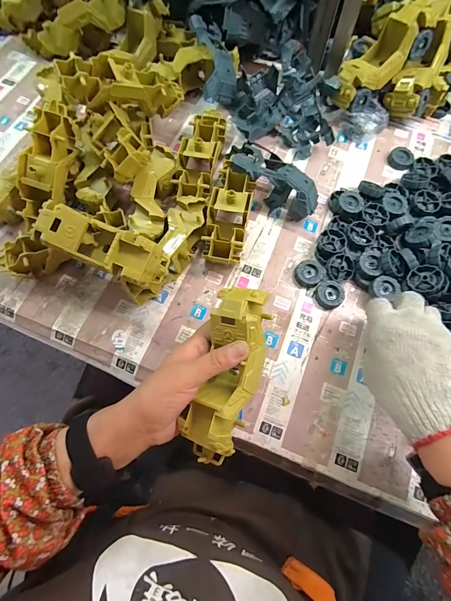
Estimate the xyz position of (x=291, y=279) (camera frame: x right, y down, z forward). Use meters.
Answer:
(0.095, -0.030, 0.440)

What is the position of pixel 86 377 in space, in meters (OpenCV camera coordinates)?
(-0.234, 0.130, 0.516)

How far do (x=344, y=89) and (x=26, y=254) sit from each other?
0.54 metres

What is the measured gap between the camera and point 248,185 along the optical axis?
0.47m

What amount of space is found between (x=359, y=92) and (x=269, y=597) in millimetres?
654

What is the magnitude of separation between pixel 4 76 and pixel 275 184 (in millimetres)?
588

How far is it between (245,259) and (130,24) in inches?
18.30

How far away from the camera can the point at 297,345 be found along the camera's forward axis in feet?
1.34

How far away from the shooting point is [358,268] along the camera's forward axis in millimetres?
432

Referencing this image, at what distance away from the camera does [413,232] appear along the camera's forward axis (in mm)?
443

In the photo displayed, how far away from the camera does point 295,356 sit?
0.41 metres

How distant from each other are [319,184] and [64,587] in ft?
1.82

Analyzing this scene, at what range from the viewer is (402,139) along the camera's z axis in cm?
53.4

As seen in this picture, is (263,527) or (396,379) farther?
(263,527)

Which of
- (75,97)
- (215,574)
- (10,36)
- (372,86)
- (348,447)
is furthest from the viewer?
(10,36)

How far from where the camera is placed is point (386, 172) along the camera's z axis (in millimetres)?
509

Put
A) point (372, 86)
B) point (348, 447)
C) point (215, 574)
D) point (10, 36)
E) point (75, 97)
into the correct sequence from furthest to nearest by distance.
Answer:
point (10, 36), point (372, 86), point (75, 97), point (348, 447), point (215, 574)

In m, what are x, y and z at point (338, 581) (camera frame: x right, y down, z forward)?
(0.139, 0.345, 0.376)

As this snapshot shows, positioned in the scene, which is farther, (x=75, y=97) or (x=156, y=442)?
(x=75, y=97)

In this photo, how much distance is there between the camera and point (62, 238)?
0.37m

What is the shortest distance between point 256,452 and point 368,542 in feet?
0.63

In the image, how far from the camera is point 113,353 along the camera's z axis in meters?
0.41

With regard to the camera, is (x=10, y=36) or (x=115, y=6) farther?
(x=10, y=36)
